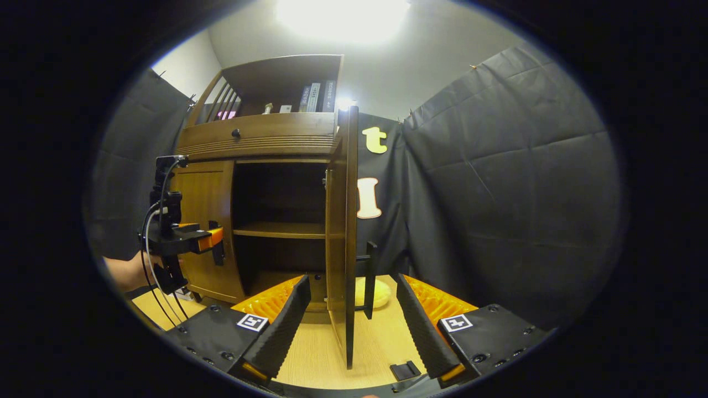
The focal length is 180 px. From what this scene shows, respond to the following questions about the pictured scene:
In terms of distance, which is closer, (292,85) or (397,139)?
(292,85)

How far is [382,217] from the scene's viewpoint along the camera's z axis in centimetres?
117.3

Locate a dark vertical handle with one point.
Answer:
(369,279)

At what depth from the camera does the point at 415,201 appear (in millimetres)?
1032

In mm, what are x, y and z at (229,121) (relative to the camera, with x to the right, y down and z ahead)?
(-367, -271, 371)

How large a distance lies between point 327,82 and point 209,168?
484 millimetres

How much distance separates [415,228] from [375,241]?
0.296m

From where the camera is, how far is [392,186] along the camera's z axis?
120.7 centimetres

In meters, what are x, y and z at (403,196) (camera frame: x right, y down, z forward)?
(0.328, -0.052, 1.175)

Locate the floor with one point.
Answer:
[376, 342]

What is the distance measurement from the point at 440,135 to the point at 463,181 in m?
0.347

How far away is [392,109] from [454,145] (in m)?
0.816

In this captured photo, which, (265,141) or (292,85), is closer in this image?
(265,141)

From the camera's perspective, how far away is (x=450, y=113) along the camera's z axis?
2.488ft

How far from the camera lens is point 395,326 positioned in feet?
1.454

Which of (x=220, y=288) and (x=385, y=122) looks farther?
(x=385, y=122)

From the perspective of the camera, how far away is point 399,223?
3.814 ft

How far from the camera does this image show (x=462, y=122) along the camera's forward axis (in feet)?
2.267

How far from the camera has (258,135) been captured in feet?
1.262
